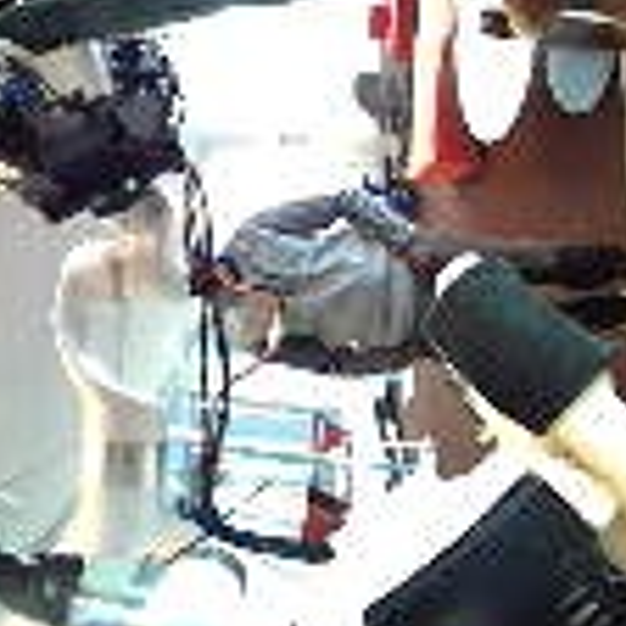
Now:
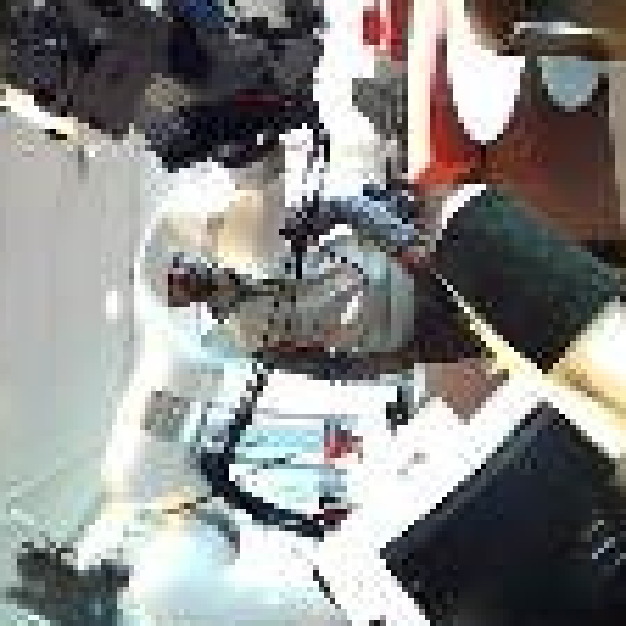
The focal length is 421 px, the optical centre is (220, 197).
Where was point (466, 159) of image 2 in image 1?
[470, 159]
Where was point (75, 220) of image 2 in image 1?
hidden
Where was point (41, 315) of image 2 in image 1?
[36, 298]
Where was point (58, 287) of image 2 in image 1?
[54, 271]
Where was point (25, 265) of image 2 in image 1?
[22, 247]
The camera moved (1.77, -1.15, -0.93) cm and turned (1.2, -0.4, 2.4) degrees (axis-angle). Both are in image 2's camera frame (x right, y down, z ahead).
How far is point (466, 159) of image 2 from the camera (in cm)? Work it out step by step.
Same point in image 1: (470, 159)
Lens distortion: too large to triangulate
Depth ≈ 256.8 cm
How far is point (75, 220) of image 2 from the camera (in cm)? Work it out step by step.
Same point in image 1: hidden, so can't triangulate
Depth ≈ 284.1 cm
